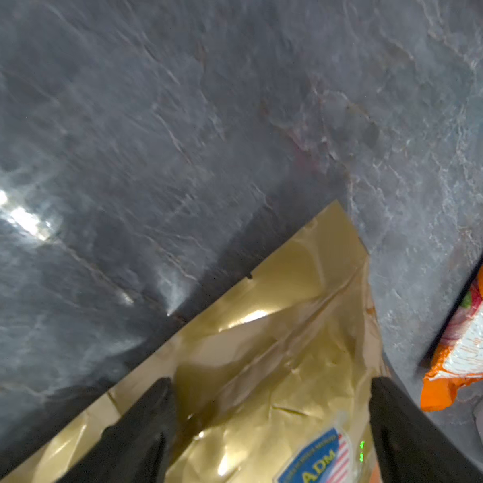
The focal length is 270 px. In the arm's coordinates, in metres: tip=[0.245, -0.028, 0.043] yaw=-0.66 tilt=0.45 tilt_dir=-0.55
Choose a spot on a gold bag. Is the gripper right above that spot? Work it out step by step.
Gold bag: at (272, 416)
Spot straight below the gripper: (270, 391)
Offset right in the image ≈ -0.002 m
Offset up in the image ≈ -0.005 m
Image right, in the arm's axes = (cos(yaw), sin(yaw)) = (cos(-0.66), sin(-0.66)) = (0.790, -0.613)
Image up, in the arm's axes = (-sin(yaw), cos(yaw)) = (0.613, 0.790)
Move = offset right · image right + offset up · image up = -0.002 · (0.790, -0.613) + (-0.005) · (0.613, 0.790) = (-0.005, -0.003) m
Target = tip + move = (0.245, -0.028) + (-0.005, -0.003) = (0.240, -0.031) m
Length of the move = √((-0.005)² + (-0.003)²) = 0.006 m
Lined up (within 0.02 m)? 0.006 < 0.02, so yes
